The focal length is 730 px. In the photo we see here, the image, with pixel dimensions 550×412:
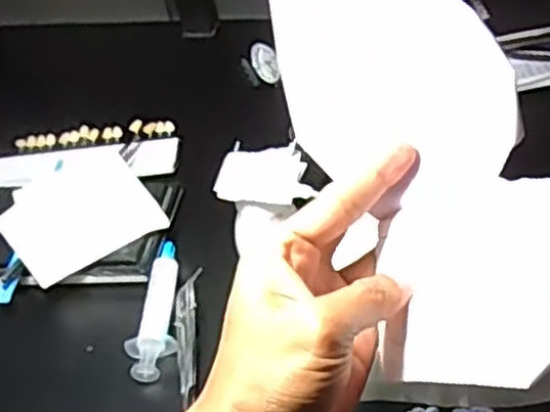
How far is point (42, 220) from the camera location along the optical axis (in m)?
0.558

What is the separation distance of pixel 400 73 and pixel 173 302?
0.748ft

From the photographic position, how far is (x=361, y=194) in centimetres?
33.5

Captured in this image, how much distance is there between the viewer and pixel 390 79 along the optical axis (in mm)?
360

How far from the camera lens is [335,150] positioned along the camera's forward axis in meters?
0.366

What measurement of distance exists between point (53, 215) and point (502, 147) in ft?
1.131

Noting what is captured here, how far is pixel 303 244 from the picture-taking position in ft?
1.089

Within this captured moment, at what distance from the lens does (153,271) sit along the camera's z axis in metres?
0.519

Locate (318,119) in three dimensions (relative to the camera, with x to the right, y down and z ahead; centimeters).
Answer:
(2.4, -4.1, 37.1)

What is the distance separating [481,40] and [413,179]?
70mm

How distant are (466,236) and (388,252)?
3.9 centimetres

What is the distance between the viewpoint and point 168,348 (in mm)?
467

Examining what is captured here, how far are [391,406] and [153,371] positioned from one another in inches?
5.87

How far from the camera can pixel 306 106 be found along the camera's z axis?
37.3cm

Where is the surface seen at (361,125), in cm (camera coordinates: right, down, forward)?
(4.5, -3.9, 36.5)

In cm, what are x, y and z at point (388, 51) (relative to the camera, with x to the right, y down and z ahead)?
(5.7, -7.3, 36.0)

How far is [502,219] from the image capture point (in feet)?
1.068
